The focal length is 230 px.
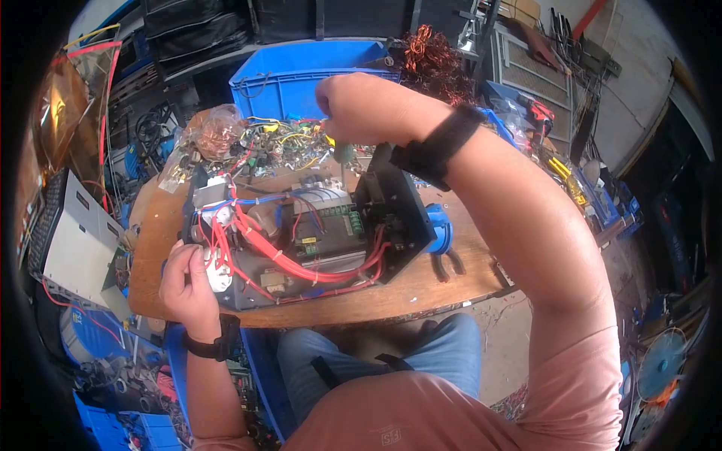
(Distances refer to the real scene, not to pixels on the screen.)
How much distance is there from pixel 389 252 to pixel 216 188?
0.301 metres

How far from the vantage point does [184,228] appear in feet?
0.815

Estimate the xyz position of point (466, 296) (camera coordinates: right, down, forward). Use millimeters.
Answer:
(207, 161, 439)

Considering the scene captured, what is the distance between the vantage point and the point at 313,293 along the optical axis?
38.0cm

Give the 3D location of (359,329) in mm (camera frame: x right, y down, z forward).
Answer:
(-43, 539, 1053)

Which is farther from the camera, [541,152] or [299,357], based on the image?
[541,152]

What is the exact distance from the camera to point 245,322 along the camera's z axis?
35.8cm

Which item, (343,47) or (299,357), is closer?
(299,357)

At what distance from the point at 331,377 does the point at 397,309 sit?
0.795 feet

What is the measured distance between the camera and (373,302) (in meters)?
0.414

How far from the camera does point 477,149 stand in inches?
5.51

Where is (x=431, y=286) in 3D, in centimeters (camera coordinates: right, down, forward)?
(12.8, 13.3, 44.3)

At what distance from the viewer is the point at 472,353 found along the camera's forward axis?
50.5 centimetres

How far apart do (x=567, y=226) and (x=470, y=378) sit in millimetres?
533

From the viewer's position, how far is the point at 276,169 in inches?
21.85

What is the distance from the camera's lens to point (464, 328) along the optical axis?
0.575 metres

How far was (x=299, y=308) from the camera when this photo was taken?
39.9 cm

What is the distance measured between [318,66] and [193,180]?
25.78 inches

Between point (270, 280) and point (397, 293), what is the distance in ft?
0.771

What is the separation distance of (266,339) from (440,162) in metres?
0.965
